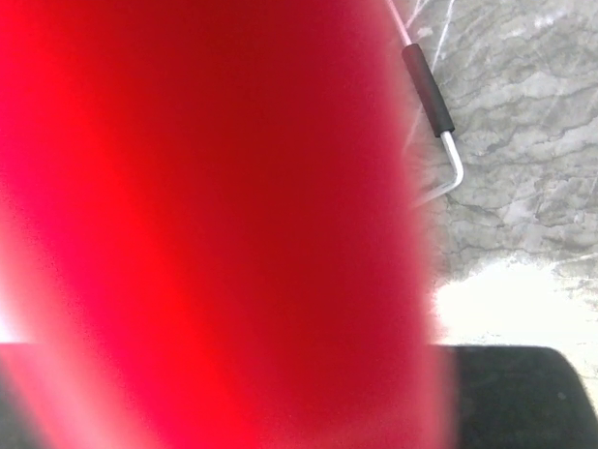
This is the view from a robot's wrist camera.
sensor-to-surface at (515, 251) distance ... 7.0 in.
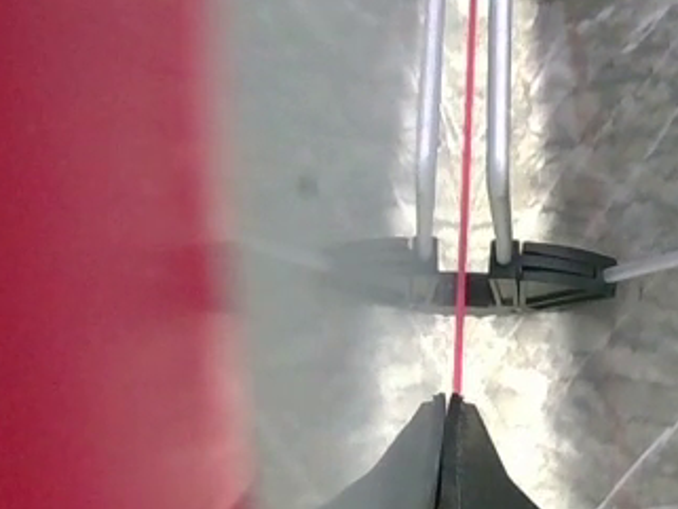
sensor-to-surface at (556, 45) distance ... 12.3 in.
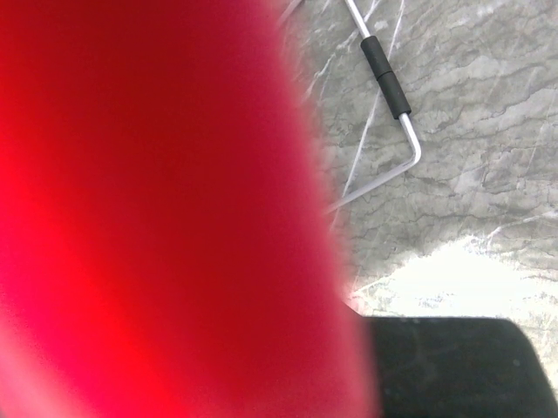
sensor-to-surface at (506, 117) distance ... 6.4 in.
